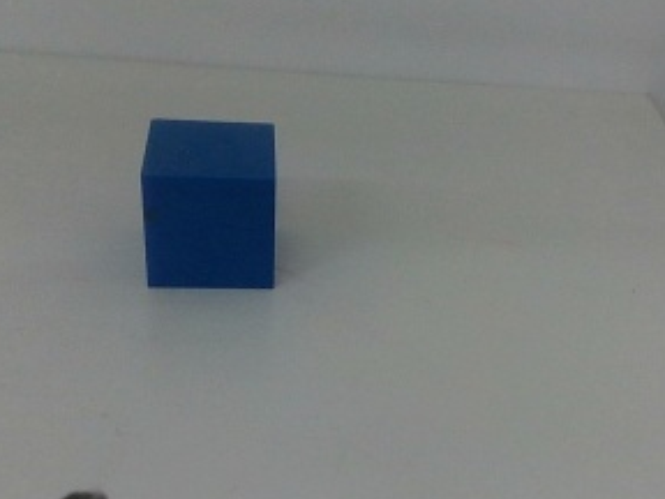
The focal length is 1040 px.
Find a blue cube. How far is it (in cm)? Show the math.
Pixel: (211, 158)
Endpoints: (144, 204), (273, 204)
Span in the image = 273 − 144 = 129 px
True span ≈ 5.0 cm
Distance from the camera = focal length × true span ÷ span in the image = 1040 × 5.0 ÷ 129 = 40.3 cm
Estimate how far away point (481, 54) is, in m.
0.647
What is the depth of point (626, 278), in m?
0.471
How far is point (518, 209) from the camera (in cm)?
51.9
